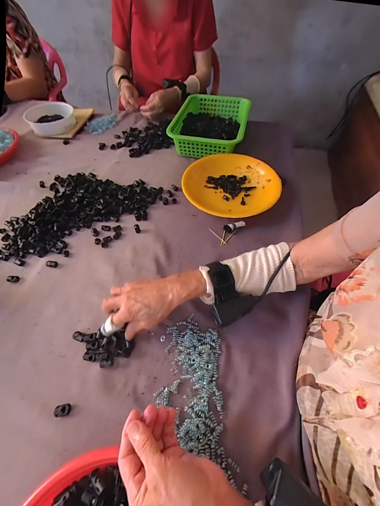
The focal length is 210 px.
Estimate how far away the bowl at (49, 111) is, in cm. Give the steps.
Edges: (23, 119), (75, 119)
Real size ~ 19.0 cm
Apparent size = 75 - 23 = 52 px
Depth = focal length * real size / apparent size = 210 * 19.0 / 52 = 76.7 cm
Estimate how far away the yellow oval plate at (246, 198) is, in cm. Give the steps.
Edges: (181, 186), (282, 186)
Real size ~ 26.2 cm
Apparent size = 282 - 181 = 101 px
Depth = focal length * real size / apparent size = 210 * 26.2 / 101 = 54.5 cm
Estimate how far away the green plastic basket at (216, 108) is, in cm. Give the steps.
Edges: (167, 127), (246, 127)
Real size ~ 26.2 cm
Apparent size = 246 - 167 = 79 px
Depth = focal length * real size / apparent size = 210 * 26.2 / 79 = 69.6 cm
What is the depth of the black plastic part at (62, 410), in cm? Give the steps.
Edges: (53, 410), (71, 410)
Real size ~ 2.6 cm
Apparent size = 71 - 53 = 18 px
Depth = focal length * real size / apparent size = 210 * 2.6 / 18 = 30.3 cm
